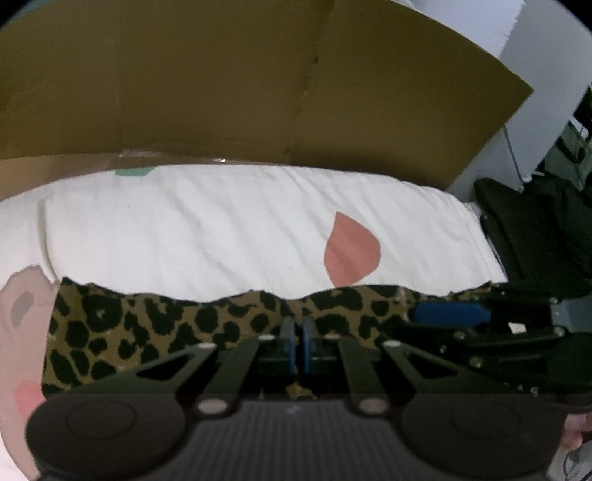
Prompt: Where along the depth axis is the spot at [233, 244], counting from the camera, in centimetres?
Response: approximately 19.6 cm

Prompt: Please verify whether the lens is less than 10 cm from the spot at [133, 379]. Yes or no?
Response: yes

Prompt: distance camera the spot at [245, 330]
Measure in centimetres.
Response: approximately 15.6 cm

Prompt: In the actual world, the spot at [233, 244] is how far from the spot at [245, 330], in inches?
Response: approximately 2.6 in

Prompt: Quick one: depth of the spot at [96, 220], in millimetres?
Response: approximately 178 mm

